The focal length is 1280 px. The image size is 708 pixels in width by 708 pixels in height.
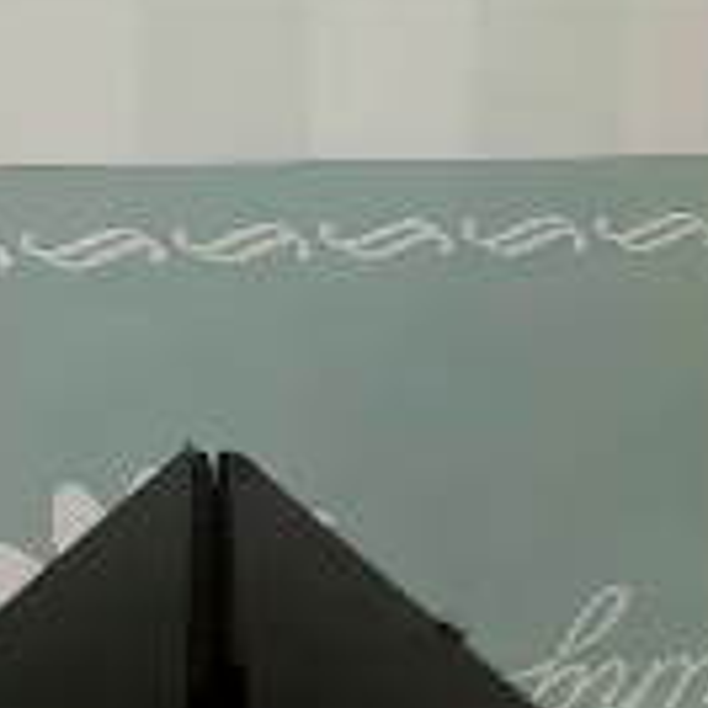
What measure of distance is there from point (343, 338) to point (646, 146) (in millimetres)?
88

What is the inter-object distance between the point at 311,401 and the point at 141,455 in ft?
0.138

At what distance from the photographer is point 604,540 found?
33.5 centimetres

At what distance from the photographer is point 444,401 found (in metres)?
0.314

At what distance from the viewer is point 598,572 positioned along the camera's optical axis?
0.337 metres

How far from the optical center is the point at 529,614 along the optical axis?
333mm

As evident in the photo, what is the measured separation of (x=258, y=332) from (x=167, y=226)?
0.033 meters

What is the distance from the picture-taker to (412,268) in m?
0.305

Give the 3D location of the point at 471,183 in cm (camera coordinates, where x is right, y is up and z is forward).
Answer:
(2.8, 4.0, 30.5)

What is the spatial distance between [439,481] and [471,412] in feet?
0.062

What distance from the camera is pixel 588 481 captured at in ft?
1.084

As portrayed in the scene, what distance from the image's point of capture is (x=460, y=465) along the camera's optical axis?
12.57 inches

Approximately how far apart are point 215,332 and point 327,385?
0.099ft

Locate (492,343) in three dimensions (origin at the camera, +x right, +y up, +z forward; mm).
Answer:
(33, 3, 315)

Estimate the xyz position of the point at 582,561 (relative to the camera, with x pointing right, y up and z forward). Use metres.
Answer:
(0.058, -0.053, 0.335)

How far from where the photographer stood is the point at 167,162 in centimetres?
28.2

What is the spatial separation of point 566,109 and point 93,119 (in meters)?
0.112

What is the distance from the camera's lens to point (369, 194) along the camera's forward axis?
298 mm
